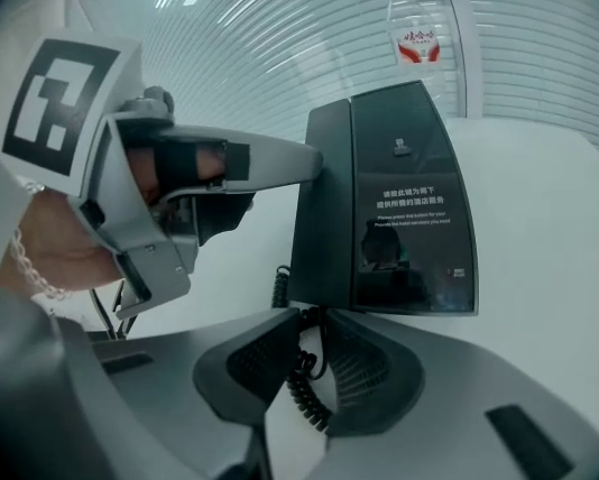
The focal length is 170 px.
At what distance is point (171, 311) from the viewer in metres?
0.28

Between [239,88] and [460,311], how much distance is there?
60.5 centimetres

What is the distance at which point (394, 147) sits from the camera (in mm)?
97

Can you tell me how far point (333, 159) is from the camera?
0.12 metres

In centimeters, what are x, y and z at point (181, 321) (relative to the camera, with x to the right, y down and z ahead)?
(-21.3, 14.6, 25.9)

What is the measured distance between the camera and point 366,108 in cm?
11.5

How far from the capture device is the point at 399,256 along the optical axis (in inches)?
3.32

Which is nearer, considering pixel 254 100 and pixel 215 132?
pixel 215 132

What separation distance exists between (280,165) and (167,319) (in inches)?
14.90

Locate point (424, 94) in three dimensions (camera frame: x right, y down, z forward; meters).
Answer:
(0.099, -0.117, 0.087)

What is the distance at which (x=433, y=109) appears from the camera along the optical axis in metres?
0.08

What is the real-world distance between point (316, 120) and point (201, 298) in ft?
0.95

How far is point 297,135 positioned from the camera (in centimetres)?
44.3

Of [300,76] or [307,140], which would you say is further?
[300,76]

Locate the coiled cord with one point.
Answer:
[303,390]

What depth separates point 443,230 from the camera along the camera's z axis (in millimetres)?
73

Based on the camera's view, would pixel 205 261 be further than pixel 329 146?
Yes

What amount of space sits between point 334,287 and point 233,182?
0.279 ft
